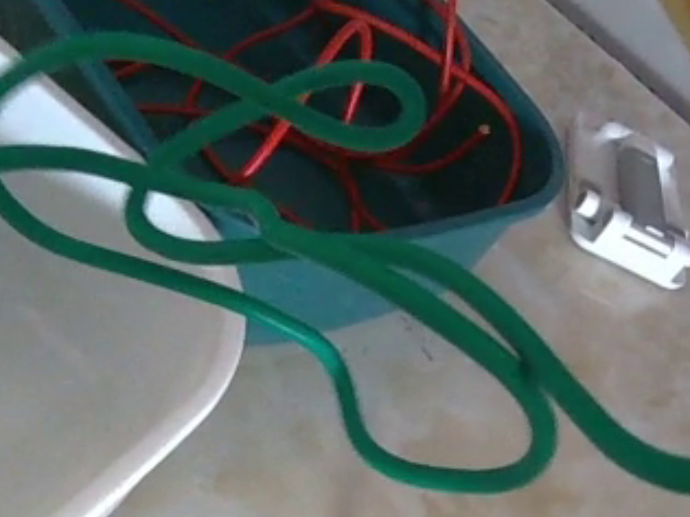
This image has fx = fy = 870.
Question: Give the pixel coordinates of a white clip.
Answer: column 634, row 209

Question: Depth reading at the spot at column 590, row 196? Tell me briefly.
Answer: Depth: 15.7in.

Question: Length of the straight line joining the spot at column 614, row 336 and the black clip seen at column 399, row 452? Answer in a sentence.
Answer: I can't answer that: there isn't a black clip in the photo.

